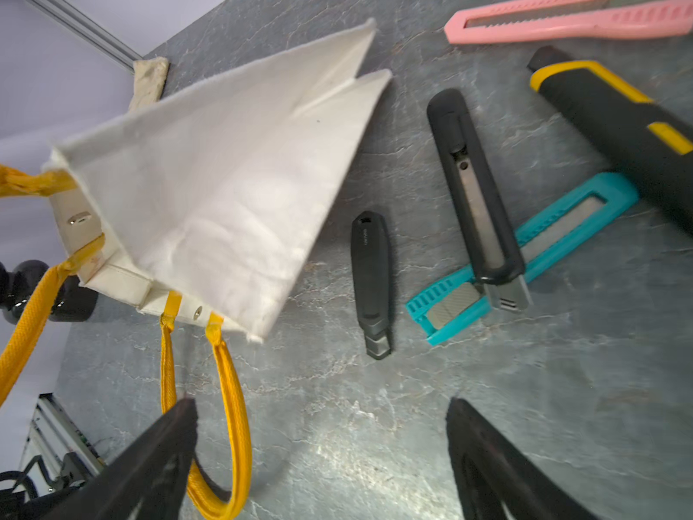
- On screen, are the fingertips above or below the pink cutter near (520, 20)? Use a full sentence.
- In the 2D image, the fingertips are below the pink cutter near (520, 20).
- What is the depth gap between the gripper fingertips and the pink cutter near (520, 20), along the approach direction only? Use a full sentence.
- The pink cutter near (520, 20) lies ahead of the gripper tips, along the gripper axis, by 19.9 centimeters.
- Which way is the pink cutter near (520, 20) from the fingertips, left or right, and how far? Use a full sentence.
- The lateral shift required before the jaws line up with the pink cutter near (520, 20) is 14.5 centimeters to the right.
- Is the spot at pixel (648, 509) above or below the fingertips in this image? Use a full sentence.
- The spot at pixel (648, 509) appears below the fingertips in the image.
